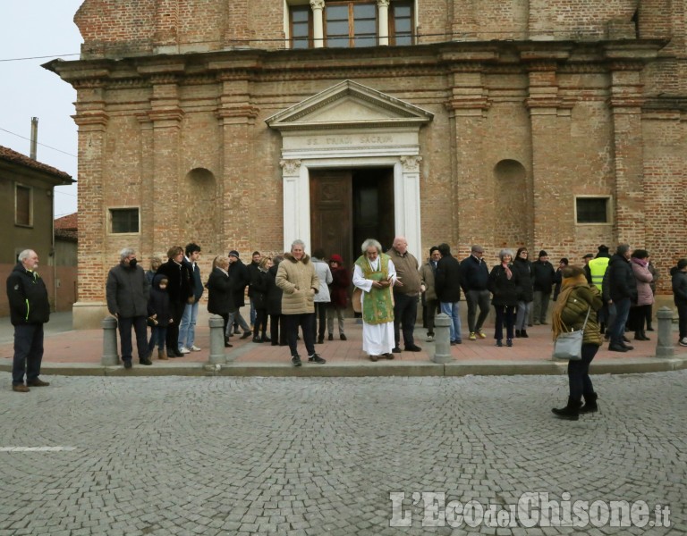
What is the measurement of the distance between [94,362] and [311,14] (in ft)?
38.1

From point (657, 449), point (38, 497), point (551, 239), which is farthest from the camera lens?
point (551, 239)

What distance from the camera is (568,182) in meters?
14.7

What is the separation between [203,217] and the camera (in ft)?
51.3

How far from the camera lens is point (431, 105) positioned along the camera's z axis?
15.0 metres

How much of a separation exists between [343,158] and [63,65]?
27.5ft

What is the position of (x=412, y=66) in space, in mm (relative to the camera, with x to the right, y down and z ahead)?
(1882, -5475, 14867)

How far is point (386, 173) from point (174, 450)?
1167 centimetres

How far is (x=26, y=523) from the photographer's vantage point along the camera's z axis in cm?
336

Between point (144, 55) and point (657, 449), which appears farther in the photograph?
point (144, 55)

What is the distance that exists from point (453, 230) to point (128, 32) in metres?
10.8

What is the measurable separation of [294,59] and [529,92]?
639cm

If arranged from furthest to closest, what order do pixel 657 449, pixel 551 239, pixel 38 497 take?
pixel 551 239
pixel 657 449
pixel 38 497

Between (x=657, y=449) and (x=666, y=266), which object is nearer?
(x=657, y=449)

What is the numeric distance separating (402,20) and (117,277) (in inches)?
449

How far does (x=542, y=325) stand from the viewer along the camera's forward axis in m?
13.9

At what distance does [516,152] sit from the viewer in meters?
14.9

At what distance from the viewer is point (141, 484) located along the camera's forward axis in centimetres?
394

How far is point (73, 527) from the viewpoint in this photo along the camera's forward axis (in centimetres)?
330

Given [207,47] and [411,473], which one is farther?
[207,47]

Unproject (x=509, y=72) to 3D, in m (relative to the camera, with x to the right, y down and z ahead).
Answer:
(4.52, -5.32, 14.91)

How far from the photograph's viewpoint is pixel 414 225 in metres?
14.6

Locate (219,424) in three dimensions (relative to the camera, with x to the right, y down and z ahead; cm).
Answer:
(-125, 159, 553)
